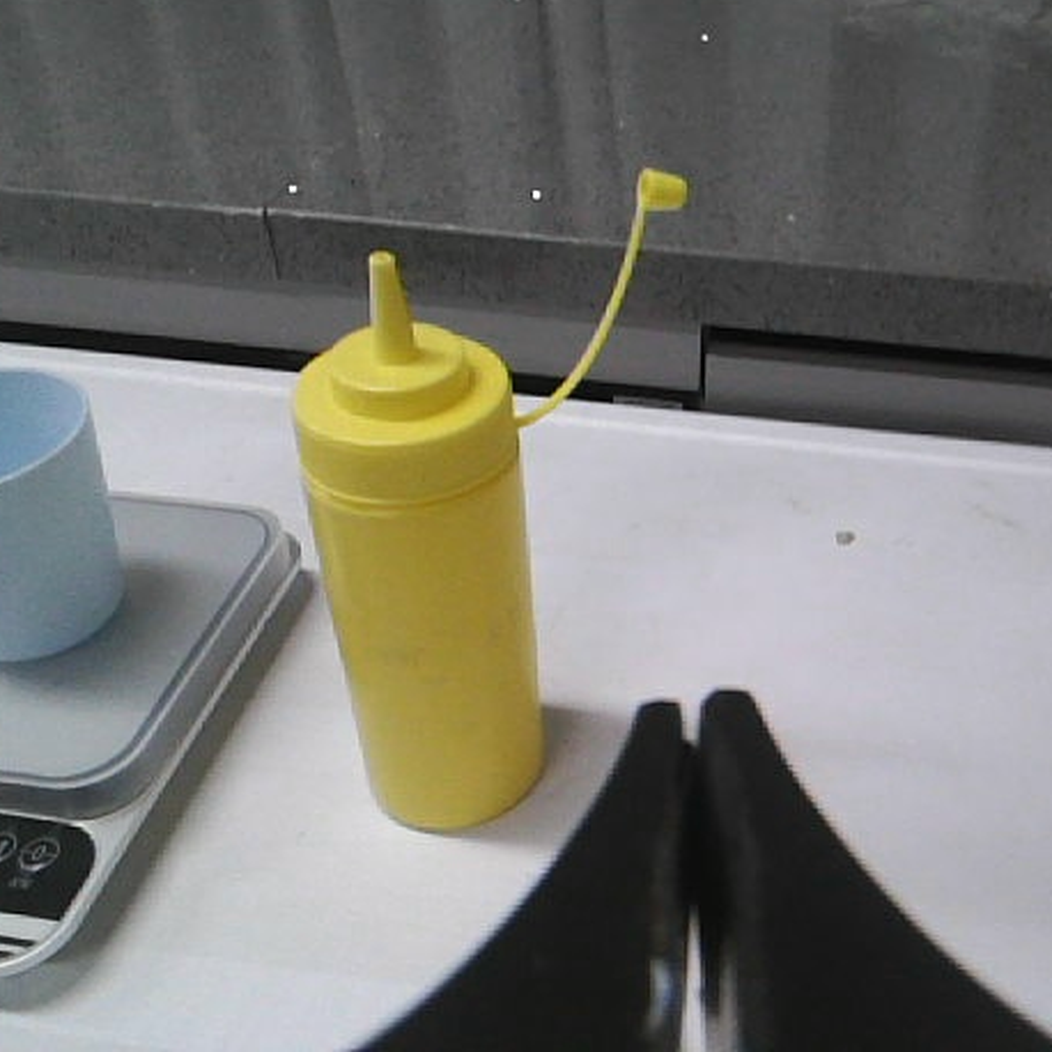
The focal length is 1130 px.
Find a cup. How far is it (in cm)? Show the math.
Pixel: (44, 575)
Edge pixels: (44, 375), (44, 655)
Size in the image = 655 - 375 = 280 px
True size ≈ 9.9 cm
Distance from the camera = focal length × true size / size in the image = 1130 × 9.9 / 280 = 40.0 cm
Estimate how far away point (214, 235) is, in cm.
59.2
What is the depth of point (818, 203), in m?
0.599
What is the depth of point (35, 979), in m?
0.343
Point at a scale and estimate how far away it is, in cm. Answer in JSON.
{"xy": [81, 731], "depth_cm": 38.1}
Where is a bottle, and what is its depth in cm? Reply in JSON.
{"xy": [407, 421], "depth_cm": 30.5}
